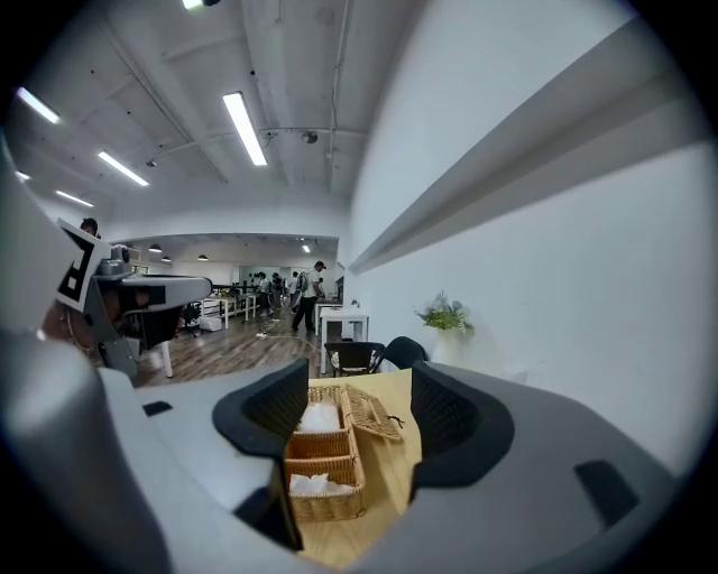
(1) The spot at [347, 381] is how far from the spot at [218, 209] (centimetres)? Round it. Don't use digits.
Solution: four hundred thirty-one centimetres
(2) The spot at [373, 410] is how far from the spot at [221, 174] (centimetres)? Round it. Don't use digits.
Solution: four hundred fifty-eight centimetres
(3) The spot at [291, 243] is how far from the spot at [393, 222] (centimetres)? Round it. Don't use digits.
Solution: four hundred thirty centimetres
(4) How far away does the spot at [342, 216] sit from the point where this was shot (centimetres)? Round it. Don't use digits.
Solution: three hundred forty-one centimetres
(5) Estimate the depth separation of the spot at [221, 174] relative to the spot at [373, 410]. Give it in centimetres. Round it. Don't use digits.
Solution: two hundred thirty-two centimetres
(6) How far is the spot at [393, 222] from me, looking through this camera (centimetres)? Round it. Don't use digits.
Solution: ninety-six centimetres
